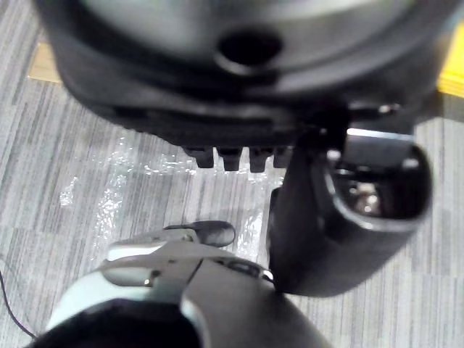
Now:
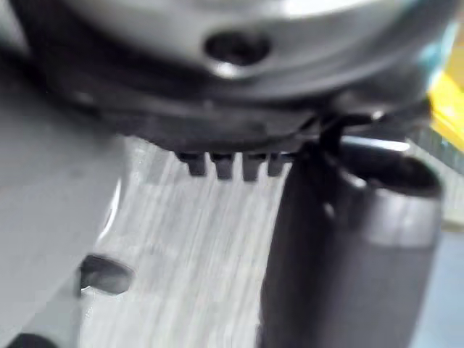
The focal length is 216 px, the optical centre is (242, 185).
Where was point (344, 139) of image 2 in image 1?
moved
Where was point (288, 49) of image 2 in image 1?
moved
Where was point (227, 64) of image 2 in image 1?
moved
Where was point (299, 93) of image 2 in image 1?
moved
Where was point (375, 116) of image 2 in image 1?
moved
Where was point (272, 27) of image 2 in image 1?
moved
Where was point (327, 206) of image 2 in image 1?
moved
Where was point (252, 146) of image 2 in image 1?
on the gripper
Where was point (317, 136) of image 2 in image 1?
on the gripper
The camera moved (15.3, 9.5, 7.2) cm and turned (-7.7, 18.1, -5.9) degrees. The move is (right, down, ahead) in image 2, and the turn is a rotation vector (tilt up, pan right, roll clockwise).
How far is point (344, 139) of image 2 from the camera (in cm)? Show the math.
Match in image 1: it moved, so can't triangulate
Depth by eye ≈ 5.2 cm
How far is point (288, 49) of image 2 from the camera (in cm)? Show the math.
Match in image 1: it moved, so can't triangulate
Depth by eye ≈ 4.1 cm
